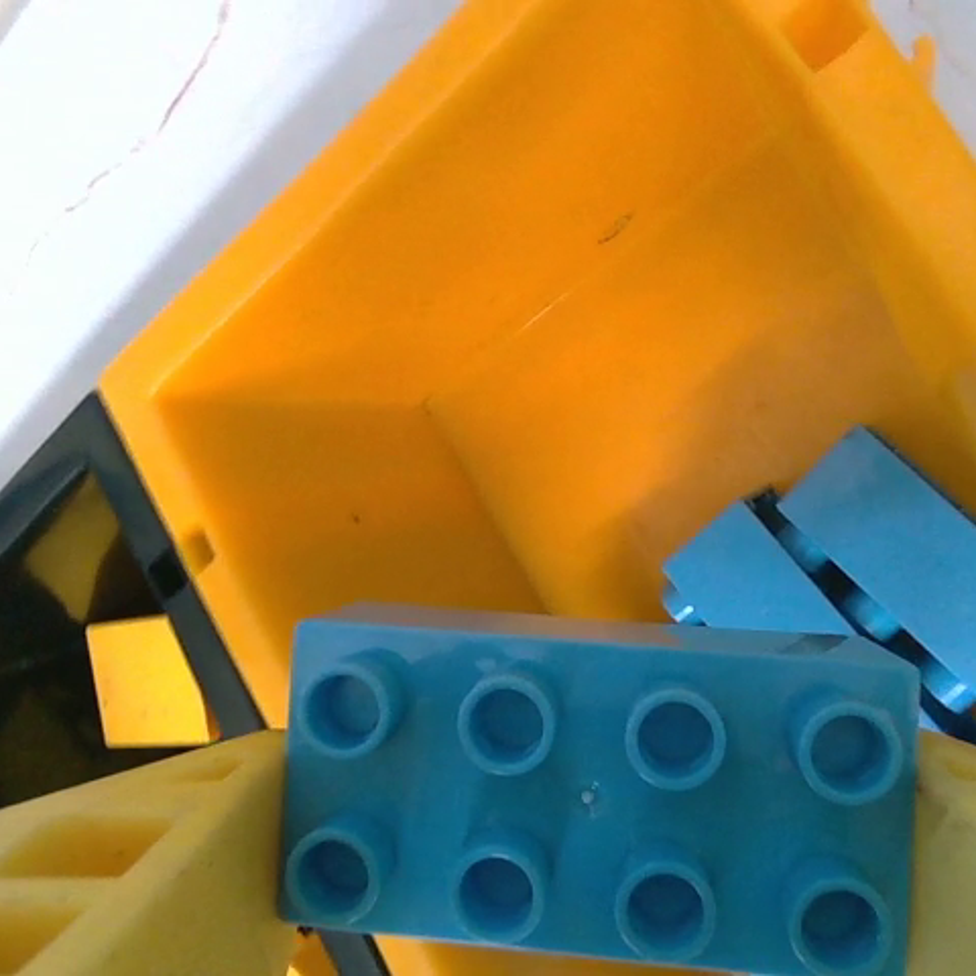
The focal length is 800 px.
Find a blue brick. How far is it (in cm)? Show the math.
Location: (602, 745)
Edges: (287, 773), (914, 812)
Size in pixels = sqrt((914 - 287)^2 + (812 - 773)^2) = 628 px
True size ≈ 6.1 cm
Distance from the camera = focal length * true size / size in pixels = 800 * 6.1 / 628 = 7.8 cm
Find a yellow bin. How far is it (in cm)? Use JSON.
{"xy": [541, 265], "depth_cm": 15.8}
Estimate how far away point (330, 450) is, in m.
0.15
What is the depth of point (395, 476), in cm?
16.6
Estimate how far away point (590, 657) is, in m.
0.08
